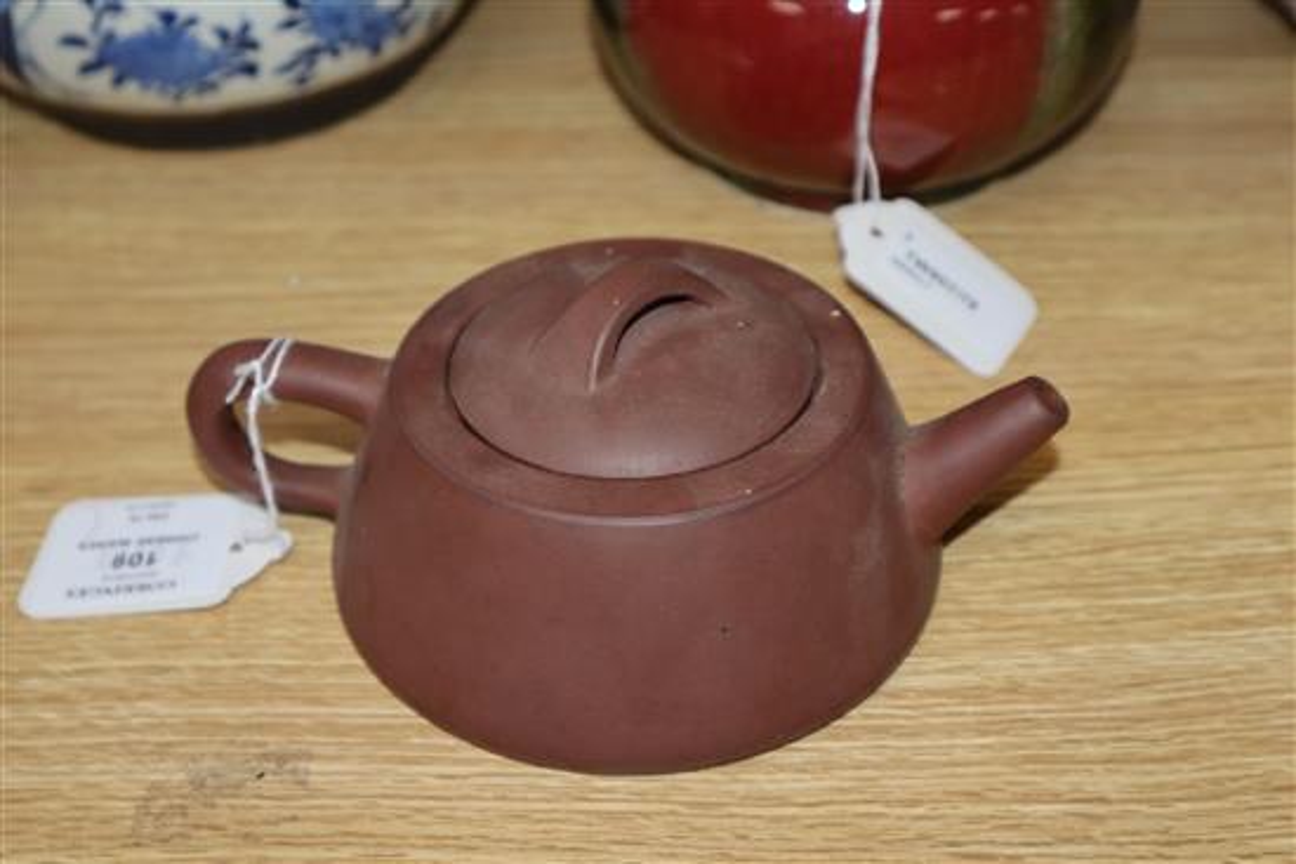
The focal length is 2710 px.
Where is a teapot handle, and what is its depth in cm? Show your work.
Position in the image: (291, 384)
Edges: (196, 443), (382, 384)
Apparent size = √((382 - 196)² + (443 - 384)²) = 195 px
Actual size ≈ 3.9 cm
Distance = focal length · actual size / apparent size = 2710 · 3.9 / 195 = 54.2 cm
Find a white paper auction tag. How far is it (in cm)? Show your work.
Position in the image: (147, 554)
Edges: (27, 577), (286, 533)
Apparent size = √((286 - 27)² + (577 - 533)²) = 263 px
Actual size ≈ 5.4 cm
Distance = focal length · actual size / apparent size = 2710 · 5.4 / 263 = 55.6 cm
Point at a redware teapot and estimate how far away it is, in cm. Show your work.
Position in the image: (635, 502)
Edges: (203, 453), (1037, 446)
Apparent size = √((1037 - 203)² + (453 - 446)²) = 834 px
Actual size ≈ 15.2 cm
Distance = focal length · actual size / apparent size = 2710 · 15.2 / 834 = 49.4 cm
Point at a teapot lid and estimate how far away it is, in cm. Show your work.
Position in the image: (632, 368)
Edges: (448, 377), (816, 354)
Apparent size = √((816 - 448)² + (377 - 354)²) = 369 px
Actual size ≈ 6.7 cm
Distance = focal length · actual size / apparent size = 2710 · 6.7 / 369 = 49.2 cm
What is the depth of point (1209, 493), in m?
0.565
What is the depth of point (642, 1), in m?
0.619
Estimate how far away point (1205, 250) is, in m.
0.640
